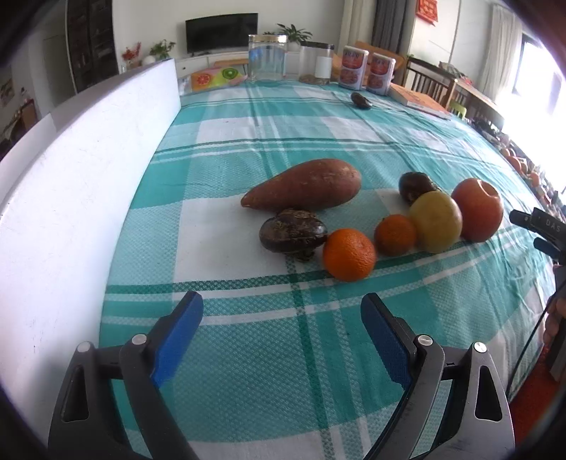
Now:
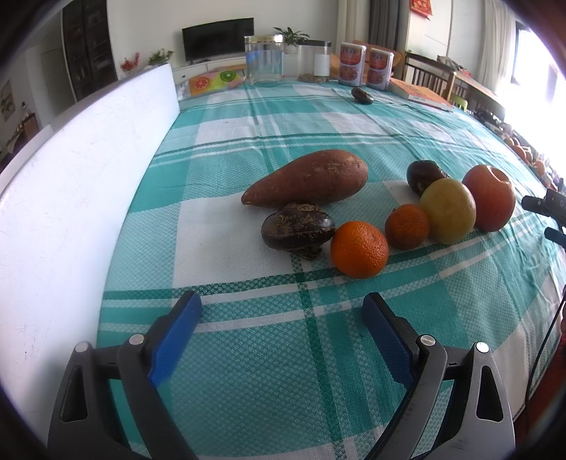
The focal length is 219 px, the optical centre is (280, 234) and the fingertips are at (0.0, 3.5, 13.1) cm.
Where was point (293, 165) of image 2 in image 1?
[291, 173]
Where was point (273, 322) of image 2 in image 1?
[267, 318]
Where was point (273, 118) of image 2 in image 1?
[273, 119]
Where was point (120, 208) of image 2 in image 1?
[122, 203]
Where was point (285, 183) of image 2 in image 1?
[283, 190]
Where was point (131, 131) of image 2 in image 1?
[134, 128]
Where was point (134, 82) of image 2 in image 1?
[138, 79]
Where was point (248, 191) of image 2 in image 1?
[248, 195]
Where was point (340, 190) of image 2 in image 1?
[334, 198]
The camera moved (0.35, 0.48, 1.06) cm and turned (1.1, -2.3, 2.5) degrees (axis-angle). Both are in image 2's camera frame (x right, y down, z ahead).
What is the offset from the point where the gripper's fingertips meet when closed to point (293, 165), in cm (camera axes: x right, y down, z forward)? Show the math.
In image 1: (291, 173)
Lens distortion: small
Corrected for the turn = (291, 173) rotated by (-1.1, 2.3, -2.5) degrees = (297, 177)
Shift in y = 177 − 165 = 12 px
Pixels from centre = 177 − 234 = -57 px
Depth = (focal length × move down − pixels from centre × move ahead) / shift = (219 × 0.48 − (-57) × 1.06) / 12 = (105.12 − (-60.42)) / 12 = 165.54 / 12 = 13.8 cm
Right of the camera ≈ 0.9 cm
Down from the camera ≈ -4.5 cm
From the fingertips = (right, down, depth) − fingertips = (0.9, -4.5, 13.8) − (0.0, 3.5, 13.1) = (0.9, -8.0, 0.7) cm
Between the fingers? no
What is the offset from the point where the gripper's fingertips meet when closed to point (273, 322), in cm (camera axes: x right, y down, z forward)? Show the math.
In image 1: (267, 318)
Lens distortion: small
Corrected for the turn = (267, 318) rotated by (-1.1, 2.3, -2.5) degrees = (280, 323)
Shift in x = 280 − 273 = 7 px, too small to triangulate
Estimated depth ≈ 10.9 cm
Right of the camera ≈ -0.4 cm
Down from the camera ≈ 4.6 cm
From the fingertips = (right, down, depth) − fingertips = (-0.4, 4.6, 10.9) − (0.0, 3.5, 13.1) = (-0.4, 1.1, -2.2) cm
Between the fingers? yes
